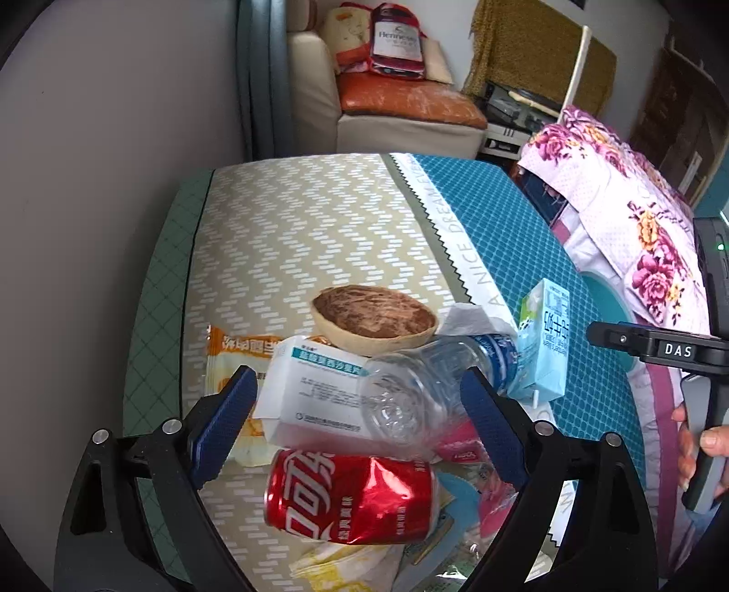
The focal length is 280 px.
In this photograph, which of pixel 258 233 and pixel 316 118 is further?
pixel 316 118

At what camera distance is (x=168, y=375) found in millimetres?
209

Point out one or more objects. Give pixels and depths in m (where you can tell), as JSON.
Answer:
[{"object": "white box", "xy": [315, 392], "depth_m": 0.167}, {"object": "orange packet", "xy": [228, 355], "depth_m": 0.194}, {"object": "clear bottle", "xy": [424, 387]}, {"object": "table", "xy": [292, 237], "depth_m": 0.307}, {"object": "sofa", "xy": [401, 105], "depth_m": 0.873}, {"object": "crushed red can", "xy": [351, 497], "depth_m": 0.120}]

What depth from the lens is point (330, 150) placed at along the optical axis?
39.47 inches

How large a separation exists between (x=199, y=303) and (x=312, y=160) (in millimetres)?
278

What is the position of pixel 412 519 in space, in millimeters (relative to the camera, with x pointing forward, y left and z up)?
(109, -29, -116)

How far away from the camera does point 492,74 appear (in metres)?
1.117

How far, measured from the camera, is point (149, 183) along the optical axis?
0.334 meters

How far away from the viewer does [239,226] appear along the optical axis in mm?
311

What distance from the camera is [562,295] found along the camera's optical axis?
0.233 m

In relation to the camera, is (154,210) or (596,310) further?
(154,210)

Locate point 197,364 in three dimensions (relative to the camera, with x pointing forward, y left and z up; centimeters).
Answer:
(22.0, 14.4, -6.1)

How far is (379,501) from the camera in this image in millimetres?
117

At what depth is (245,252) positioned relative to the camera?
29.1 cm

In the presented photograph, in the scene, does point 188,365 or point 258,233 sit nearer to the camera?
point 188,365

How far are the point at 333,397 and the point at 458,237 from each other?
253mm

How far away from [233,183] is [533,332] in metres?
0.425

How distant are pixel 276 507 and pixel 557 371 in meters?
0.232
